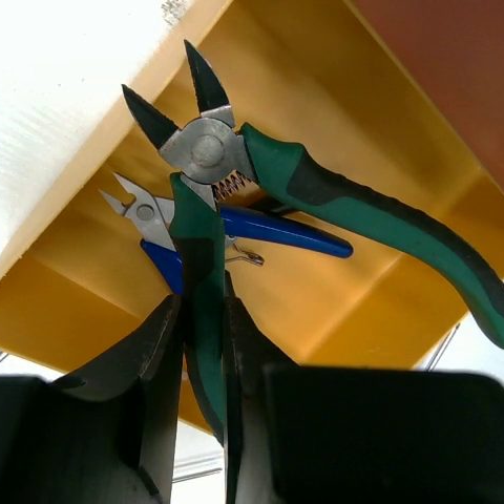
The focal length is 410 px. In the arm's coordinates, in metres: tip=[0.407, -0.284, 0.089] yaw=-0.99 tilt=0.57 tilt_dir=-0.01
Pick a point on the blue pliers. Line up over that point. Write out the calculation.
Blue pliers: at (151, 212)
Spot straight below the gripper: (201, 305)
Offset right in the picture ≈ -0.006 m
Offset up in the picture ≈ 0.020 m
Picture right, in the arm's axes = (cos(yaw), sin(yaw)) = (cos(-0.99), sin(-0.99)) = (0.549, -0.836)
Picture up, in the arm's axes = (-sin(yaw), cos(yaw)) = (0.836, 0.549)
Move = offset right * picture right + offset up * picture up = -0.006 * (0.549, -0.836) + 0.020 * (0.836, 0.549) = (0.013, 0.016) m
Goal = tip + move = (0.407, -0.284) + (0.013, 0.016) = (0.420, -0.268) m
Distance to move = sqrt(0.013^2 + 0.016^2) = 0.021 m
Already lined up (within 0.02 m)? 0.021 >= 0.02, so no
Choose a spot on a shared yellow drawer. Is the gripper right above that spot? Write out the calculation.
Shared yellow drawer: at (306, 74)
Spot straight below the gripper: (201, 305)
Offset right in the picture ≈ 0.070 m
Offset up in the picture ≈ 0.078 m
Picture right, in the arm's axes = (cos(yaw), sin(yaw)) = (cos(-0.99), sin(-0.99)) = (0.549, -0.836)
Picture up, in the arm's axes = (-sin(yaw), cos(yaw)) = (0.836, 0.549)
Move = offset right * picture right + offset up * picture up = 0.070 * (0.549, -0.836) + 0.078 * (0.836, 0.549) = (0.104, -0.016) m
Goal = tip + move = (0.407, -0.284) + (0.104, -0.016) = (0.511, -0.300) m
Distance to move = sqrt(0.104^2 + (-0.016)^2) = 0.105 m
Lined up (within 0.02 m)? 0.105 >= 0.02, so no
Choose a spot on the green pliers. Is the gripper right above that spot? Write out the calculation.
Green pliers: at (212, 154)
Spot straight below the gripper: (201, 305)
Offset right in the picture ≈ -0.001 m
Offset up in the picture ≈ 0.057 m
Picture right, in the arm's axes = (cos(yaw), sin(yaw)) = (cos(-0.99), sin(-0.99)) = (0.549, -0.836)
Picture up, in the arm's axes = (-sin(yaw), cos(yaw)) = (0.836, 0.549)
Move = offset right * picture right + offset up * picture up = -0.001 * (0.549, -0.836) + 0.057 * (0.836, 0.549) = (0.047, 0.032) m
Goal = tip + move = (0.407, -0.284) + (0.047, 0.032) = (0.454, -0.252) m
Distance to move = sqrt(0.047^2 + 0.032^2) = 0.057 m
Lined up (within 0.02 m)? 0.057 >= 0.02, so no
